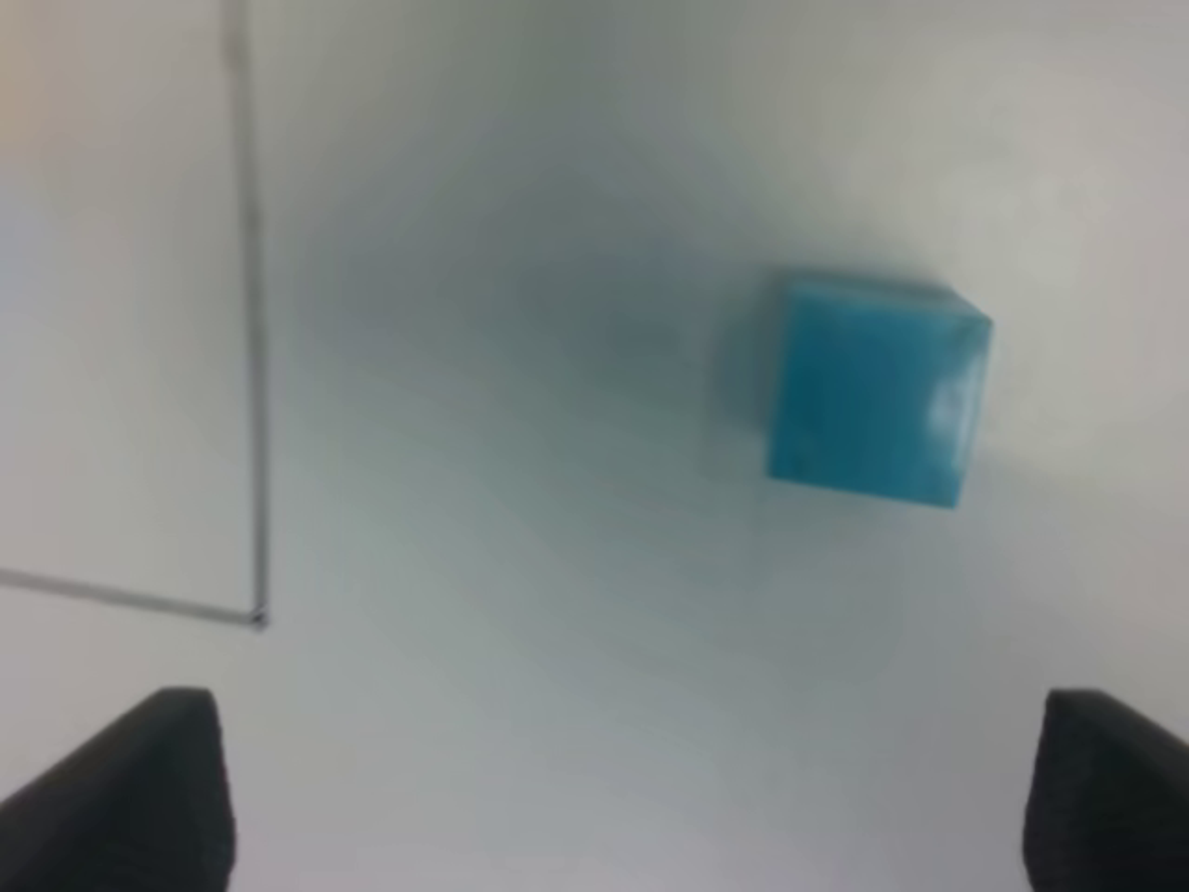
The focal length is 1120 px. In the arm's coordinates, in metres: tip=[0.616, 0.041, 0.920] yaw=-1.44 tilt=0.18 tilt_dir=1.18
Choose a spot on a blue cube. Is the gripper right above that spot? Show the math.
Blue cube: at (885, 357)
Going straight down, the gripper lands at: (724, 357)
Gap right in the image ≈ 0.037 m
Gap up in the image ≈ 0.008 m
Image right, in the arm's axes = (cos(yaw), sin(yaw)) = (cos(-1.44), sin(-1.44)) = (0.130, -0.991)
Image up, in the arm's axes = (-sin(yaw), cos(yaw)) = (0.991, 0.130)
Move = gap right × image right + gap up × image up = 0.037 × (0.130, -0.991) + 0.008 × (0.991, 0.130) = (0.013, -0.036) m
New position = tip + move = (0.616, 0.041) + (0.013, -0.036) = (0.629, 0.005) m
Distance to move = √(0.013² + (-0.036)²) = 0.038 m
Lined up (within 0.02 m)? 0.038 ≥ 0.02, so no
